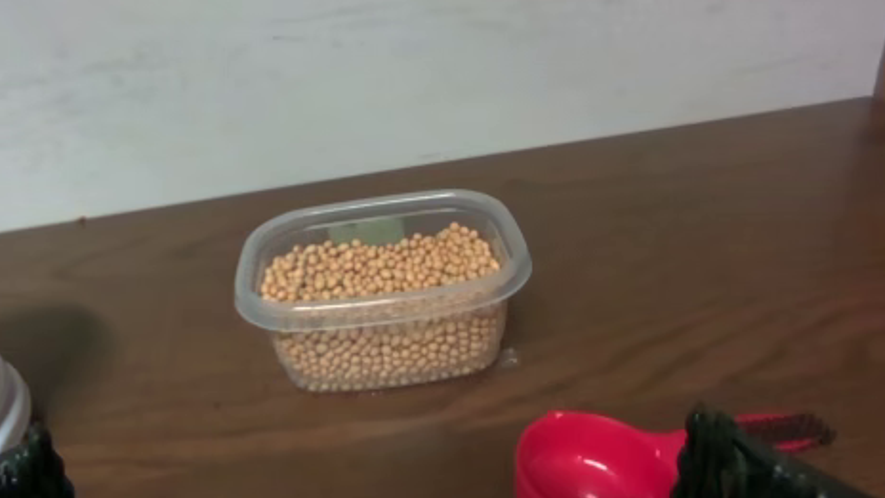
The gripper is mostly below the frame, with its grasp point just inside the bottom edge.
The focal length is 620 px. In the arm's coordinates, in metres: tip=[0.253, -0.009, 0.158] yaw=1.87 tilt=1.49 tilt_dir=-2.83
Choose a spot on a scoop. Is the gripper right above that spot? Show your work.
Scoop: pixel (596, 479)
Going straight down, the gripper lands: below the picture
Gap right in the picture ~ 0.084 m
Gap up in the picture ~ 0.130 m
Picture right, in the arm's axes = (cos(yaw), sin(yaw)) = (cos(1.87), sin(1.87)) = (-0.295, 0.956)
Picture up, in the arm's axes = (-sin(yaw), cos(yaw)) = (-0.956, -0.295)
Move = gap right * picture right + gap up * picture up = 0.084 * (-0.295, 0.956) + 0.130 * (-0.956, -0.295) = (-0.149, 0.042) m
Target = tip + move = (0.253, -0.009) + (-0.149, 0.042) = (0.104, 0.033) m
Distance to move = sqrt((-0.149)**2 + 0.042**2) = 0.155 m
Lined up (within 0.02 m)? 0.155 >= 0.02, so no
